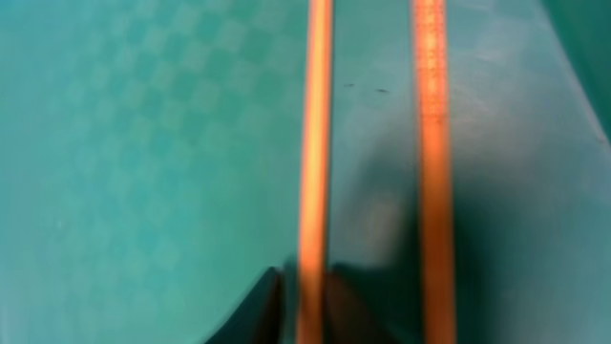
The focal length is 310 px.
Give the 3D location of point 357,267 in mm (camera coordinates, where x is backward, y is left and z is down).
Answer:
(-97, -17, 30)

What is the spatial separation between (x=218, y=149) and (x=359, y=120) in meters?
0.056

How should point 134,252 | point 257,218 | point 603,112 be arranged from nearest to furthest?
point 603,112, point 257,218, point 134,252

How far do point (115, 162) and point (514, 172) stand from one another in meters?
0.154

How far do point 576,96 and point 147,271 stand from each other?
6.22 inches

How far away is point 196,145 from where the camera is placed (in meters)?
0.124

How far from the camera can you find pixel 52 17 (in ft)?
0.538

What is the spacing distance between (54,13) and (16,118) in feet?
0.199

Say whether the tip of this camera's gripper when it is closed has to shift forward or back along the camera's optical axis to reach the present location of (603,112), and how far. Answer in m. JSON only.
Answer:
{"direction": "back", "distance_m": 0.018}

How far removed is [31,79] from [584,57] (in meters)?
0.237

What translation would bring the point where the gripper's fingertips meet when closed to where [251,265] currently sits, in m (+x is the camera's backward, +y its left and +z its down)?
(-0.017, 0.018, -0.001)

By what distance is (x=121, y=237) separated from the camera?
0.446 feet

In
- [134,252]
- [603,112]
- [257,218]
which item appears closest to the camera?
[603,112]

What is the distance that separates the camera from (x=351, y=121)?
101mm

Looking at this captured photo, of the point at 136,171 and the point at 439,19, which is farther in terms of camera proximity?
the point at 136,171

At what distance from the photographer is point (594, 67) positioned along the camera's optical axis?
0.077 meters

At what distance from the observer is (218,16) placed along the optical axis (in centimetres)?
12.5

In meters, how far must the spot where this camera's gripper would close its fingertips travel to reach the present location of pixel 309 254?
0.010

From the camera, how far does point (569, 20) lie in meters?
0.079

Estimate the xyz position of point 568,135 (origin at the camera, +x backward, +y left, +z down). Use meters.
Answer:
(-0.080, -0.070, -0.009)

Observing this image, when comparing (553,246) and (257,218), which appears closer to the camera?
(553,246)

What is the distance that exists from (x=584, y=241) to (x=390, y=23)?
81 millimetres

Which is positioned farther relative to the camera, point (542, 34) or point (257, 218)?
point (257, 218)

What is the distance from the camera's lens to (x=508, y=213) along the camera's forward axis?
8.4 cm

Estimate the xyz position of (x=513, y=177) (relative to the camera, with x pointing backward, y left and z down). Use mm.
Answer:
(-84, -58, 2)

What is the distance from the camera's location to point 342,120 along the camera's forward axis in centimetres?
10.2

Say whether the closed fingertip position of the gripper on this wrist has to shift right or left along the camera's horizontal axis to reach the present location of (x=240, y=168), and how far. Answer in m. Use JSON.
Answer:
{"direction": "left", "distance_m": 0.023}
